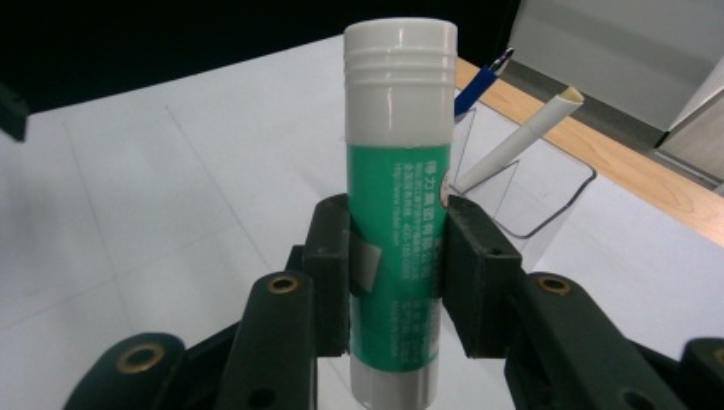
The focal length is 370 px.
[INFO] farther object (the spot at x=709, y=284 | the spot at x=429, y=209): the spot at x=709, y=284
[INFO] the spot at x=636, y=130 compared to the green glue stick at x=393, y=257, nearer: the green glue stick at x=393, y=257
[INFO] distance camera to the spot at x=685, y=298: 26.2 cm
[INFO] the spot at x=641, y=226 z distance from camera: 30.7 cm
